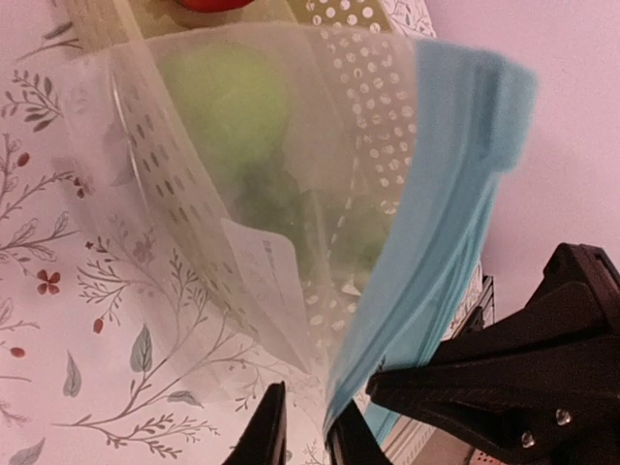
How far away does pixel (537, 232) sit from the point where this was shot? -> About 22.3 inches.
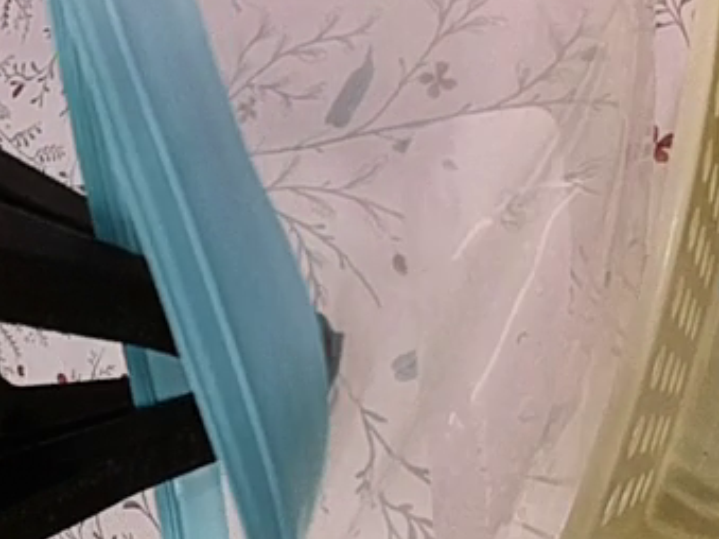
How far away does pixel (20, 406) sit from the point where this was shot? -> About 4.6 inches.
